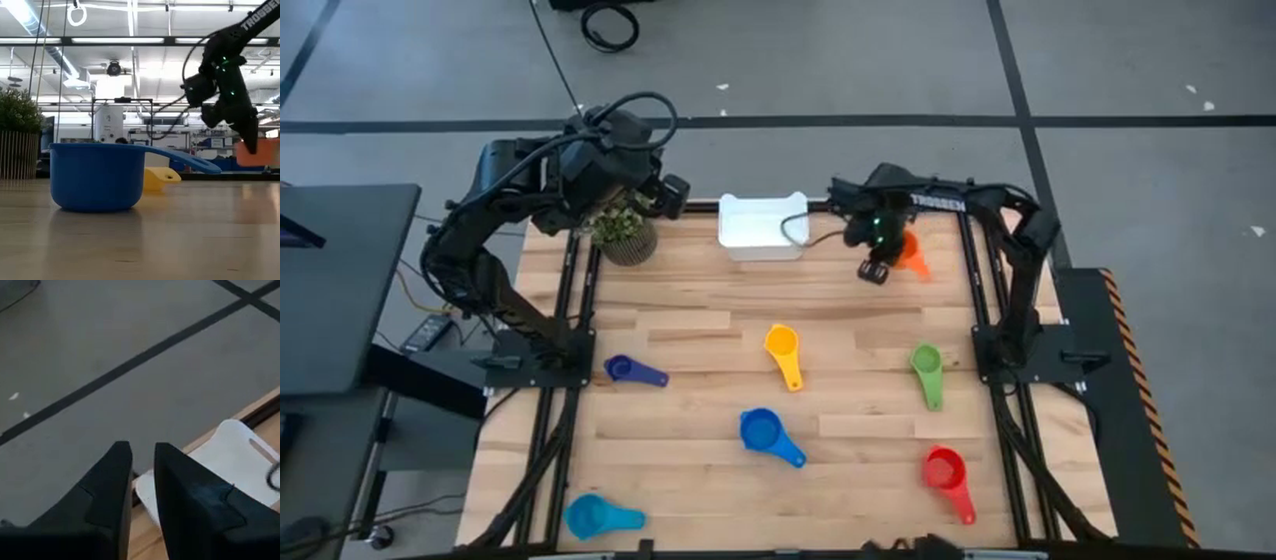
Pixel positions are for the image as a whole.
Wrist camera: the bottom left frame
Depth comparison between the surface at x=222, y=462 and the surface at x=81, y=410: which is farther? Reply in plain English.

The more distant is the surface at x=81, y=410.

Depth to the surface at x=48, y=523, please. Reply in plain English.

I'd estimate 0.2 feet.

In this picture, how far from the camera is the surface at x=226, y=408? Reply in plain English.

About 5.7 feet.

What's the range from the camera to the surface at x=244, y=403? Reply in plain English.

I'd say 5.7 feet.

Depth check: which is nearer the camera, the surface at x=150, y=535 or the surface at x=260, y=365? Reply in plain English.

The surface at x=150, y=535, by the look of it.

Please determine how far apart the surface at x=222, y=462 and the surface at x=260, y=365 are. Reply in plain English.

My estimate is 4.7 feet.

